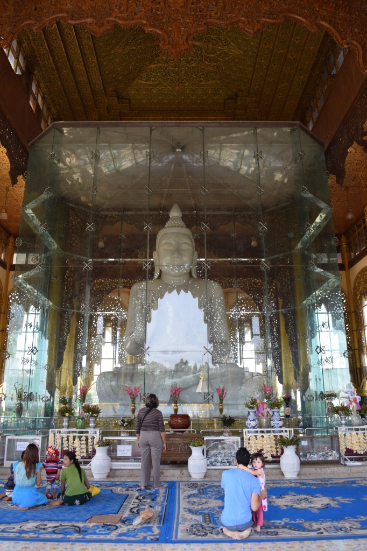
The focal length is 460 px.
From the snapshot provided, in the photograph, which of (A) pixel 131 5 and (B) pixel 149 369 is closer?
(A) pixel 131 5

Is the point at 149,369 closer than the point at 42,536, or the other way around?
the point at 42,536

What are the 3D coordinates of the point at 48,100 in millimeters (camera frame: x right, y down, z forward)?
(-2411, -3111, 8156)

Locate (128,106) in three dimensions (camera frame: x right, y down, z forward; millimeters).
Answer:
(-1014, -3133, 8500)

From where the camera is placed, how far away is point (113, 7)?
219 inches

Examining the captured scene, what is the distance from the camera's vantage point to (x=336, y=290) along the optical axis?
676 centimetres

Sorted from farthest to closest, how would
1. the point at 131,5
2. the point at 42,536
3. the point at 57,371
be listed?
the point at 57,371 > the point at 131,5 > the point at 42,536

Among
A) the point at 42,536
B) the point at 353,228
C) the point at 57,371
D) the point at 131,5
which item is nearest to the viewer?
the point at 42,536

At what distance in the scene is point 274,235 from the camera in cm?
736

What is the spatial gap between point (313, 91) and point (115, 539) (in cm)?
752

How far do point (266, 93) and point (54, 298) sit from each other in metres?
5.06

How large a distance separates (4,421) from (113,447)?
1.73m

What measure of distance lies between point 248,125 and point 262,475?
591 centimetres

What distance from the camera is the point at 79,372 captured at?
6.77m

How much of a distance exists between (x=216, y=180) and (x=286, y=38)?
2.35 m

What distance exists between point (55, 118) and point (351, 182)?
5.81 meters

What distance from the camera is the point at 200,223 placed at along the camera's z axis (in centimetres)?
750

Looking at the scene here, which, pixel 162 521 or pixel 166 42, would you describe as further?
pixel 166 42

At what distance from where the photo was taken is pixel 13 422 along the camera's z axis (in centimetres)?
595

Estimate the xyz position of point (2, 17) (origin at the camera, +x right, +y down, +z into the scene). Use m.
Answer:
(-2.14, -3.06, 5.43)

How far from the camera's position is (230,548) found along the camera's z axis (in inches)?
102

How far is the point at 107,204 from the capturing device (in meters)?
7.50

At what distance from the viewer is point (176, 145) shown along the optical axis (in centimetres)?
771
